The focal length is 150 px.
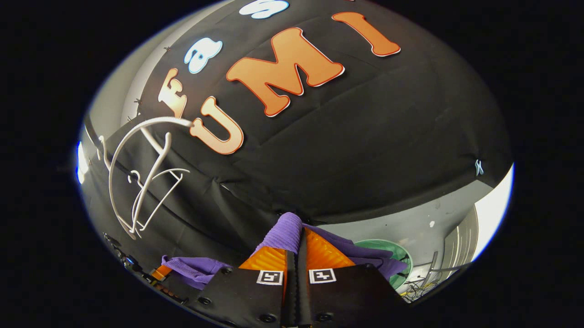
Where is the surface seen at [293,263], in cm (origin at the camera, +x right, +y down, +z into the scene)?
(0.0, 7.5, 8.1)

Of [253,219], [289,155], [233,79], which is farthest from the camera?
[253,219]

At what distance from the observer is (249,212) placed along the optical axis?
1007mm

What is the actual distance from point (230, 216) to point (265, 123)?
0.743 meters

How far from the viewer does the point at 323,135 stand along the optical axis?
599mm

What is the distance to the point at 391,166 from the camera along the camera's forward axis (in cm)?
64.7

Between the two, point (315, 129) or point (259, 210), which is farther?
point (259, 210)

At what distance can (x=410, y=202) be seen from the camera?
0.833 meters

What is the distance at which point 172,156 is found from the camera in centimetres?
77.5

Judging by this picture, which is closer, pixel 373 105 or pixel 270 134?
pixel 373 105

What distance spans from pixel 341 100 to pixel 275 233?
547mm

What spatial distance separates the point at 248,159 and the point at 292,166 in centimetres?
23.8

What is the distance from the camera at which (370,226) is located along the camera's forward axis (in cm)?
106.2

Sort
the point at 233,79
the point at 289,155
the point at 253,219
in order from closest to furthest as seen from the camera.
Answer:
the point at 233,79, the point at 289,155, the point at 253,219

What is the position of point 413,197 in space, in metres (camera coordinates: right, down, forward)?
(0.895, 0.252, 0.791)

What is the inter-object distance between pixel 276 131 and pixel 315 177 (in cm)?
35.1

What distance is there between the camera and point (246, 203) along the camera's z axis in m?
1.026

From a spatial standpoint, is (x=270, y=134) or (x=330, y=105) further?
(x=270, y=134)

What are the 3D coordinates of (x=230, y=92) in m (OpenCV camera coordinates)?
(-0.267, -0.366, 0.505)

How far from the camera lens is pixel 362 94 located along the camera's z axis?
447 mm

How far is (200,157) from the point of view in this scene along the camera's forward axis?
80.2 centimetres

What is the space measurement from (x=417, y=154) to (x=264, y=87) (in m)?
0.818

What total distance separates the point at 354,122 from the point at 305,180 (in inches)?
17.16
